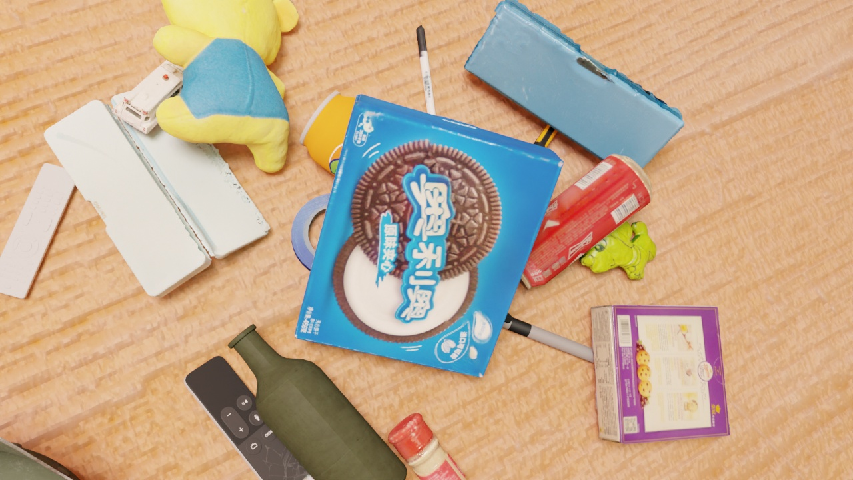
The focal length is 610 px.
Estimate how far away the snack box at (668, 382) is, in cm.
67.1
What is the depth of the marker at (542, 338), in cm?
67.3
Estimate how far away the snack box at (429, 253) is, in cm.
58.6
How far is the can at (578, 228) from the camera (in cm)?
65.7
